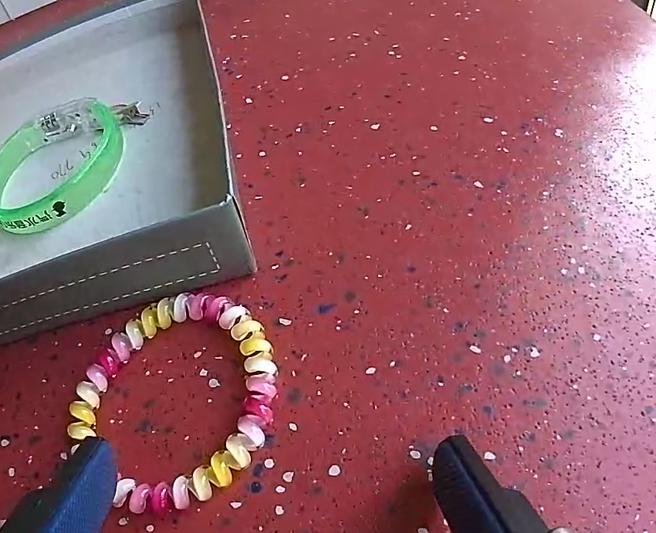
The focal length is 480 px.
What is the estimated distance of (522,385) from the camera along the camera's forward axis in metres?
0.134

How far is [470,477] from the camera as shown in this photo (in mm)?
93

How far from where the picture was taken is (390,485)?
12.1cm

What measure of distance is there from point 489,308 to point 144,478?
0.397 feet

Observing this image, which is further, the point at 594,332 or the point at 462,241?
the point at 462,241

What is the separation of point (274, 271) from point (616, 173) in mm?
155

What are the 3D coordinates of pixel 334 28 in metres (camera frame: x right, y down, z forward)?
(0.007, -0.142, 0.258)

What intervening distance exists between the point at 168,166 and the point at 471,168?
126 mm

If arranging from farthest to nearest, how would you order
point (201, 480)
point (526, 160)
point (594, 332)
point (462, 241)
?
point (526, 160), point (462, 241), point (594, 332), point (201, 480)

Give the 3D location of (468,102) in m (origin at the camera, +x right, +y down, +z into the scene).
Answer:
(0.067, -0.078, 0.209)

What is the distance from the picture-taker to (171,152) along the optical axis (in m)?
0.197

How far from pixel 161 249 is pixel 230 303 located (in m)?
0.028

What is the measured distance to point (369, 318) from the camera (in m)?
0.150

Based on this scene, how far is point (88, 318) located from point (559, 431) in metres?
0.164

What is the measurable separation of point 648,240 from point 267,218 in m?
0.154

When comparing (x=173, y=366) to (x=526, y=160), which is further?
(x=526, y=160)

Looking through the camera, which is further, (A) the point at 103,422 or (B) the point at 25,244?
(B) the point at 25,244

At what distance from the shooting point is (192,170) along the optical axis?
189 mm

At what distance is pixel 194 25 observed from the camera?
267 mm

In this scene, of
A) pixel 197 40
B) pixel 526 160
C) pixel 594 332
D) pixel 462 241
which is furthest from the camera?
pixel 197 40

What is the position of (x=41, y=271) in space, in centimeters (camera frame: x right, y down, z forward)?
(-8.8, 0.0, 12.8)

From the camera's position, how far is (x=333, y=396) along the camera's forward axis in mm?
136

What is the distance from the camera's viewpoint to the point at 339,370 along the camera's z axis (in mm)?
141
